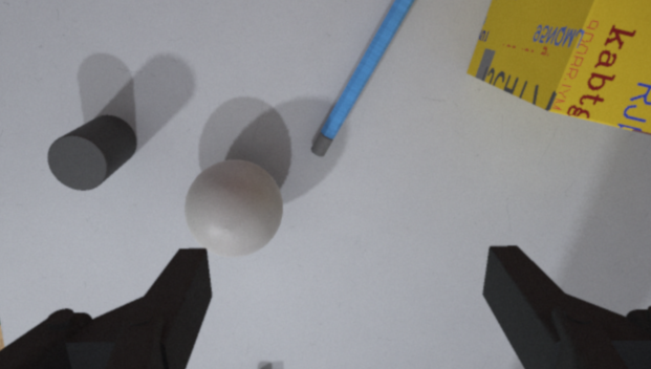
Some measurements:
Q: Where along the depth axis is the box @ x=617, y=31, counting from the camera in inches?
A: Approx. 6.4 inches
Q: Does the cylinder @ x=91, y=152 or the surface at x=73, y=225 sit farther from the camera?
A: The surface at x=73, y=225
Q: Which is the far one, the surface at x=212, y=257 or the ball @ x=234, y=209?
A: The surface at x=212, y=257
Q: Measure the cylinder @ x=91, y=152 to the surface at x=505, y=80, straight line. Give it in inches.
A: Approx. 8.3 inches
